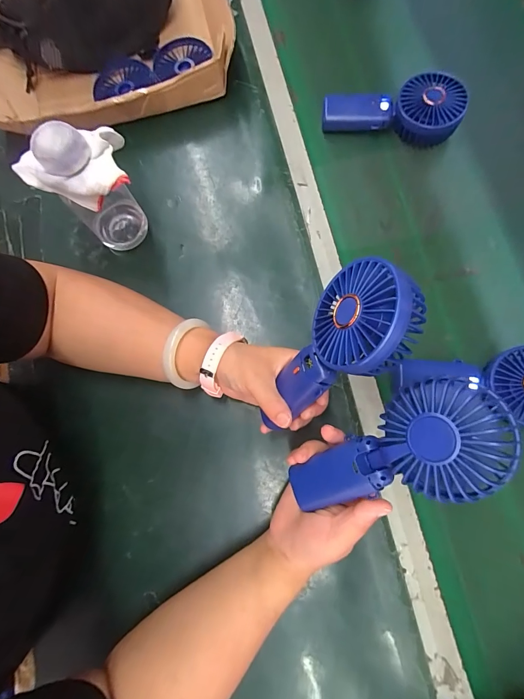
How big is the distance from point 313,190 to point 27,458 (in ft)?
1.428

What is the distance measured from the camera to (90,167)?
326 mm

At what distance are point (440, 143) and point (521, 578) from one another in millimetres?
562

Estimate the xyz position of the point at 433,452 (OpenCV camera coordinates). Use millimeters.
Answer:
(115, 69, 224)

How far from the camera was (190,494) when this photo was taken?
37.4cm

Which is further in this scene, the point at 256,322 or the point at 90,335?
the point at 256,322

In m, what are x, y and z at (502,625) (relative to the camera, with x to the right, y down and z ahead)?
(0.268, 0.307, 0.368)

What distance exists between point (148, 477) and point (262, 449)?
0.431 feet

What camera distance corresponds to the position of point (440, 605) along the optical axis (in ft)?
1.126

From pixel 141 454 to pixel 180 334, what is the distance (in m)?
0.149

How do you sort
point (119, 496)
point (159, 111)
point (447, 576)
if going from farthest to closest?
point (159, 111) > point (447, 576) > point (119, 496)

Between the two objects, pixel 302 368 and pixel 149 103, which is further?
pixel 149 103

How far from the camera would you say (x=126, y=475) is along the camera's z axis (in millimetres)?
383

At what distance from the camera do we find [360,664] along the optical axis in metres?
0.323

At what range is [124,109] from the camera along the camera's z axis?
1.475 ft

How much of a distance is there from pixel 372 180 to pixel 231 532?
478 millimetres

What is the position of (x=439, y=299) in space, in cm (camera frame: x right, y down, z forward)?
(22.8, -6.3, 43.5)

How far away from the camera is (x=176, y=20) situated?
1.672ft

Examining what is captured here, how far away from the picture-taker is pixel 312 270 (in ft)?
1.392

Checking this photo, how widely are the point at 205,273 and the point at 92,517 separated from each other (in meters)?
0.307

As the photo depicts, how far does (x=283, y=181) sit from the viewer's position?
1.484 feet

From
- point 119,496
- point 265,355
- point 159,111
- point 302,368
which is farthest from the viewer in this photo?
point 159,111

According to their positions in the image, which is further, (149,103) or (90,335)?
(149,103)
